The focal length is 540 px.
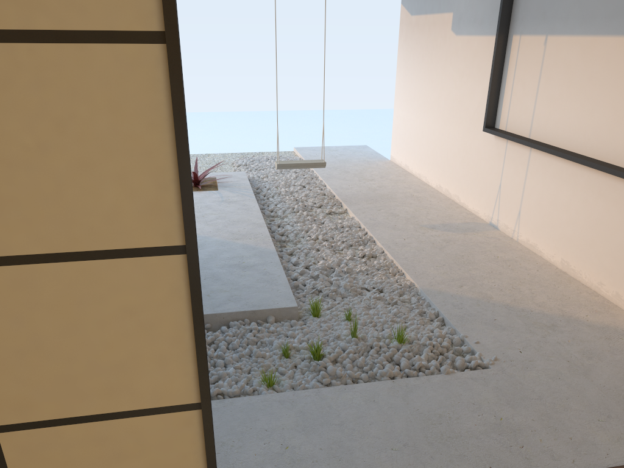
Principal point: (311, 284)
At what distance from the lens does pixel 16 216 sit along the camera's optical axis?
664 mm

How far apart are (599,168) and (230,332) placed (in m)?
2.33

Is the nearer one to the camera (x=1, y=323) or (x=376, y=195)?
(x=1, y=323)

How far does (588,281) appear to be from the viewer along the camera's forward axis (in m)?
3.46

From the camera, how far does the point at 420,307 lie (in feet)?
10.7

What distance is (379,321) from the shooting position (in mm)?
3057

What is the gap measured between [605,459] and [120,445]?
192 cm

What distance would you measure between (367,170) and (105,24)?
19.6ft

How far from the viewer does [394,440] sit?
215cm

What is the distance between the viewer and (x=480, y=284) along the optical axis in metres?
3.49

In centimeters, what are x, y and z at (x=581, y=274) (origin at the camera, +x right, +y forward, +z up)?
(177, 353, 7)

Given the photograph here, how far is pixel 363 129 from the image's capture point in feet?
44.3

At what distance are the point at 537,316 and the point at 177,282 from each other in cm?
279

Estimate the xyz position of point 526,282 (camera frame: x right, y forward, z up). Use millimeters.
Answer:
(1409, 3530, 16)

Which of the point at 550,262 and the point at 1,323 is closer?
the point at 1,323

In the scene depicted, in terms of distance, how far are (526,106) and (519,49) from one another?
43cm

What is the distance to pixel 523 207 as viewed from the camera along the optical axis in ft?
13.5

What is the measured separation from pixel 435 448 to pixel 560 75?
2.74 meters

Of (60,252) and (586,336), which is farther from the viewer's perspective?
(586,336)

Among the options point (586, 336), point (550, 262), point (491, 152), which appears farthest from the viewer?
point (491, 152)

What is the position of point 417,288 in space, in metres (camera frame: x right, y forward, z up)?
(0.68, 3.48, -0.02)

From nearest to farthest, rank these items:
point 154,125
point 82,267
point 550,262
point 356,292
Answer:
1. point 154,125
2. point 82,267
3. point 356,292
4. point 550,262

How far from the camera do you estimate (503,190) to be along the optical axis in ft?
14.3
